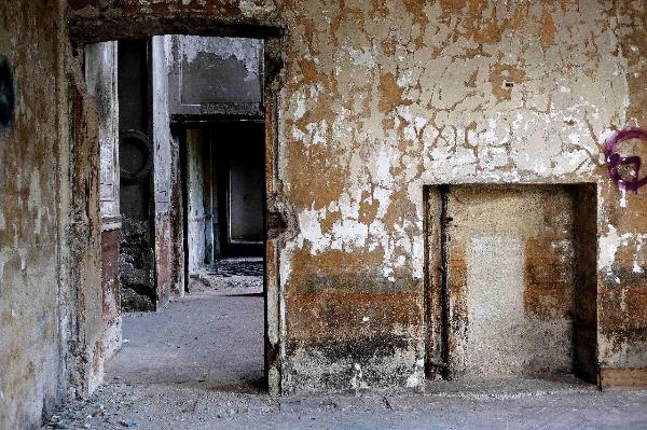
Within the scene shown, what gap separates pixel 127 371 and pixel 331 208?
2.09m

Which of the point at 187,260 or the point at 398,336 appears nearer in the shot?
the point at 398,336

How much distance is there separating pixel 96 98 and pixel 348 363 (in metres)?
2.80

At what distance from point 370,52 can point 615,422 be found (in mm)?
2658

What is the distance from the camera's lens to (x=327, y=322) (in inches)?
164

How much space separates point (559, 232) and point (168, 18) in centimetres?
295

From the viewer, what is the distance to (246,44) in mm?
8422

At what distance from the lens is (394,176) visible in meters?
4.19

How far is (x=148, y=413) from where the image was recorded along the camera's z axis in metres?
3.85

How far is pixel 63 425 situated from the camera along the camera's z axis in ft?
11.8

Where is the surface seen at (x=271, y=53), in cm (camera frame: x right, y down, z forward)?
(-34, -104, 413)

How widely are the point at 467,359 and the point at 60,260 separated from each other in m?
2.75

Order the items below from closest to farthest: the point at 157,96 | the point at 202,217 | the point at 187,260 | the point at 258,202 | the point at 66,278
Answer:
the point at 66,278 → the point at 157,96 → the point at 187,260 → the point at 202,217 → the point at 258,202

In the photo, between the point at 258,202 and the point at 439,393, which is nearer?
the point at 439,393

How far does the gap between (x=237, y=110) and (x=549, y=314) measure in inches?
203

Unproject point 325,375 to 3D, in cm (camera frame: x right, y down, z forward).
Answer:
(1, 104, 416)

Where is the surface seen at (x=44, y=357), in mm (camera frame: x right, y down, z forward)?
(-1585, 809, 3660)

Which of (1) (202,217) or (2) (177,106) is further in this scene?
(1) (202,217)

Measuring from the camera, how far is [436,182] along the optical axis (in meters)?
4.20

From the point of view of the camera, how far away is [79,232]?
4.13 meters

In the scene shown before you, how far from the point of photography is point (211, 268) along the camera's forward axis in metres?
11.9

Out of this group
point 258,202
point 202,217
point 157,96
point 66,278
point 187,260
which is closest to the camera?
point 66,278

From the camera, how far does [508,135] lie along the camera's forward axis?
4207 millimetres
